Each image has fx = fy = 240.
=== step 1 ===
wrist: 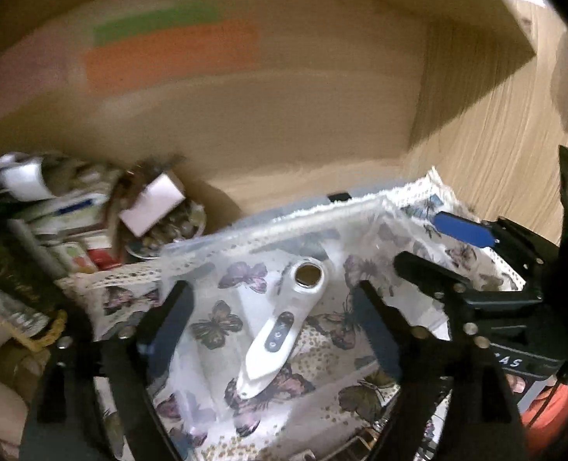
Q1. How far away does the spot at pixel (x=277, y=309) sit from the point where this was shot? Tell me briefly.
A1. Close to 21.5cm.

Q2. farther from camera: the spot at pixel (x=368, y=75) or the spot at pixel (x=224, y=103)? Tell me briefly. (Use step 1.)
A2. That would be the spot at pixel (x=368, y=75).

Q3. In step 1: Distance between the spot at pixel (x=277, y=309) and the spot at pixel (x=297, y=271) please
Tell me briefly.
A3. Somewhere around 4.1cm.

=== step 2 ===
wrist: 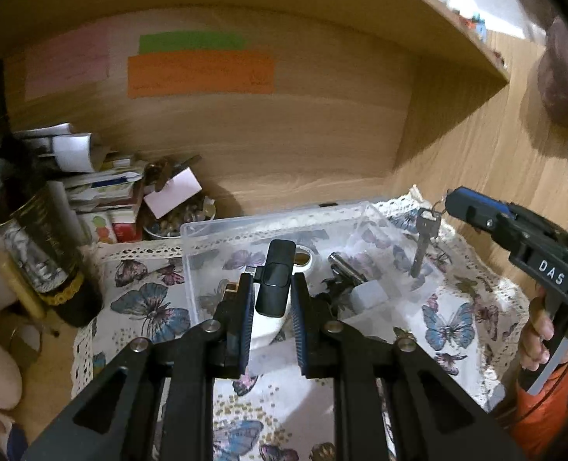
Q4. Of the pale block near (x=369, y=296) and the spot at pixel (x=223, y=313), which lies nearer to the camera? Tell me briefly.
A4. The spot at pixel (x=223, y=313) sits closer.

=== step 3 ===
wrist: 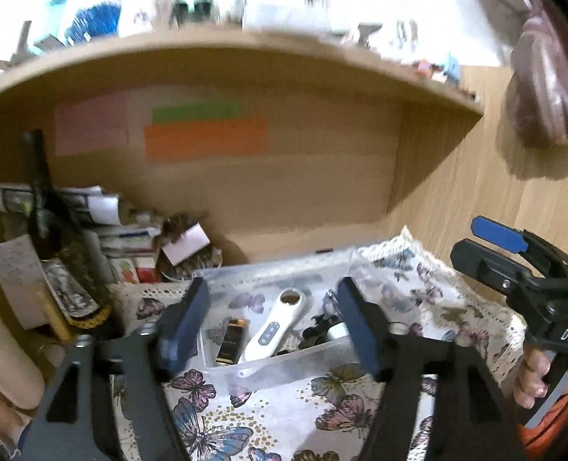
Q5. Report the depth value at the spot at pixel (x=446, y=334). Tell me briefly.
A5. About 27.3cm.

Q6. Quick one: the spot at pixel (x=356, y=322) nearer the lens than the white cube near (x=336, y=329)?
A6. yes

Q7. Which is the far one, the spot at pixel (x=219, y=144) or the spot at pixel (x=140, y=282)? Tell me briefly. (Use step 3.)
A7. The spot at pixel (x=219, y=144) lies farther out.

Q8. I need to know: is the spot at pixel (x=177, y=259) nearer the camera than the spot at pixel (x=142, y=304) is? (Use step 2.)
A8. no

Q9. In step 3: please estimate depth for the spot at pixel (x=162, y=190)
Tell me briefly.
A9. 35.7cm, roughly.

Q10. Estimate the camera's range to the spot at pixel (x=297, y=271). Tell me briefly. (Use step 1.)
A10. Maybe 22.8cm.

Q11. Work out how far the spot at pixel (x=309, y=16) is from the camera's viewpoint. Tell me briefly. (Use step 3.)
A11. The camera is 12.6cm from the spot at pixel (x=309, y=16).

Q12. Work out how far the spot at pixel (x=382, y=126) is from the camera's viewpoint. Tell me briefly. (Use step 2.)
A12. I'd say 42.1cm.

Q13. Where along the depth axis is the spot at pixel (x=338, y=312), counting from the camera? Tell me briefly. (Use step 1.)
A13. The depth is 23.7cm.

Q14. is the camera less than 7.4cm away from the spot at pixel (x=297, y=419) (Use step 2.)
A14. no

